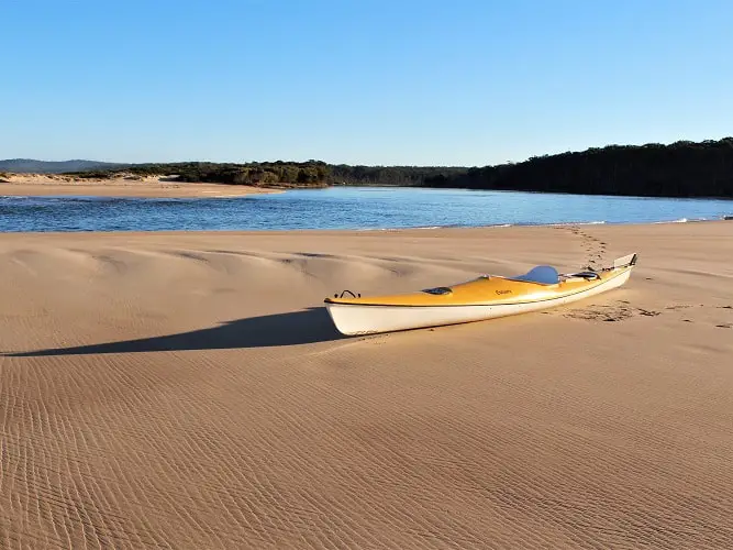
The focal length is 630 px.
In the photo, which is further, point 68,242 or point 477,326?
point 68,242

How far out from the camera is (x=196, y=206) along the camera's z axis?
36.7 m

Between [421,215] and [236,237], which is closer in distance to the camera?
[236,237]

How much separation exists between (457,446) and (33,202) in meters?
38.2

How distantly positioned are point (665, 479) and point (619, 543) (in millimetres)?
849

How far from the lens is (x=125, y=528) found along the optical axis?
3162mm

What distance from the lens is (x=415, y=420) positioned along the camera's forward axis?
457cm

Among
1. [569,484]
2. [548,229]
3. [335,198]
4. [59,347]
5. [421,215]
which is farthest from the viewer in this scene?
[335,198]

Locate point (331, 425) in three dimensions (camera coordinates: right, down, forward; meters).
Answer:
(-0.25, 1.08, 4.50)

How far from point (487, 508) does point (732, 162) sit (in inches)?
3121

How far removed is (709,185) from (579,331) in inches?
2881

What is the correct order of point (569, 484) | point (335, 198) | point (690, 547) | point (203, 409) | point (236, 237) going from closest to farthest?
point (690, 547), point (569, 484), point (203, 409), point (236, 237), point (335, 198)

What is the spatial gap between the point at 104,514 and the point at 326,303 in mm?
3175

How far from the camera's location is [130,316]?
7635 mm

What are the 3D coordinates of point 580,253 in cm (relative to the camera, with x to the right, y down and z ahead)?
(517, -52, 1520)

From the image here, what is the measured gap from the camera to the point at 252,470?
3801 millimetres

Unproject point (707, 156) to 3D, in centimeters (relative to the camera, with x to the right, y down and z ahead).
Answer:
(3959, -1373, 7333)

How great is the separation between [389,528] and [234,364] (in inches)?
116

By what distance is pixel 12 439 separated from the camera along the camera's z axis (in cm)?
417

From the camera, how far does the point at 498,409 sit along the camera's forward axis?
15.7 feet

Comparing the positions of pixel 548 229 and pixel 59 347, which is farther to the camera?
pixel 548 229

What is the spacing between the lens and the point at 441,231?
887 inches

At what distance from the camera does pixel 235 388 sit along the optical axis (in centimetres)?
515
